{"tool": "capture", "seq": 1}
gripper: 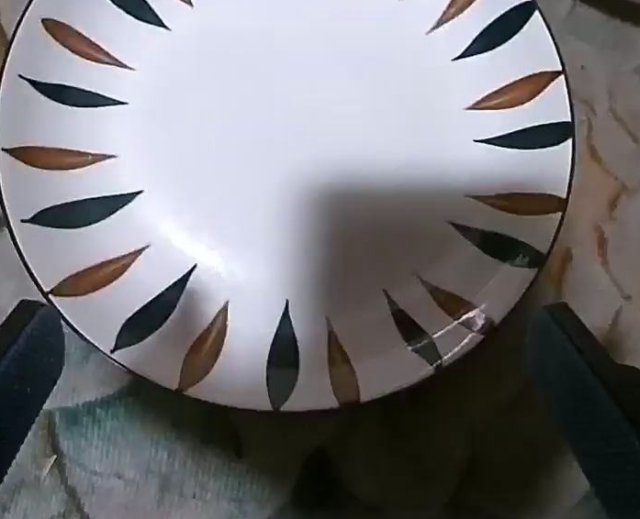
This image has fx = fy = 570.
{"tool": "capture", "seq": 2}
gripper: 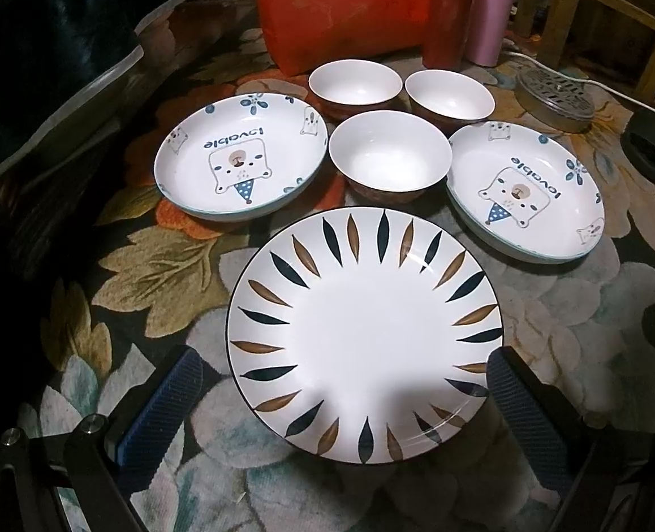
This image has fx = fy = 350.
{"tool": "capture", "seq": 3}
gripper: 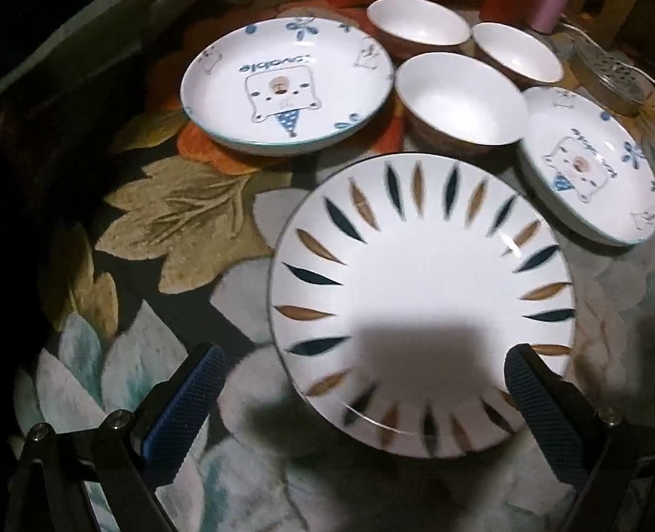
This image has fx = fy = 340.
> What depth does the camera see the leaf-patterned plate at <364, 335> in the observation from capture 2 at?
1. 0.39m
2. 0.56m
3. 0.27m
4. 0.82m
3.
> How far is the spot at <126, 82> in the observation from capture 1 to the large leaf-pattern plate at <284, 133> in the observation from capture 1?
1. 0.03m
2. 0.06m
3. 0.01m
2.
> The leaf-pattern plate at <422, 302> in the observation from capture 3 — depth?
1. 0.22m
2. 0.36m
1.
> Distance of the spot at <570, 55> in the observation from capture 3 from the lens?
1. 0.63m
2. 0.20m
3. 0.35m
3.
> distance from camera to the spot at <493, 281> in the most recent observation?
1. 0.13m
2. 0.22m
2.
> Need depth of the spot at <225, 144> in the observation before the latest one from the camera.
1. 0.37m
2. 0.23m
1.
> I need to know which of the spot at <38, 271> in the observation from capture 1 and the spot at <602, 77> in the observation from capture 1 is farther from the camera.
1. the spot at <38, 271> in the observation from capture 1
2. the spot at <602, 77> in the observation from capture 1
2.
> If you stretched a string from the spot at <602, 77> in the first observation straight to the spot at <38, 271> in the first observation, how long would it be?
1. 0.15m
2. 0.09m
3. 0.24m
3.
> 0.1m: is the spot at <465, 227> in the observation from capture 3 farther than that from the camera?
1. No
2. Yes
2.
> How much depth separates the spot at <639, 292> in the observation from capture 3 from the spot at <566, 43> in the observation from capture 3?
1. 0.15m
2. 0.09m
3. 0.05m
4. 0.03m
1.
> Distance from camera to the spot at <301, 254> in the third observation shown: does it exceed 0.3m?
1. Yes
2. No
2.
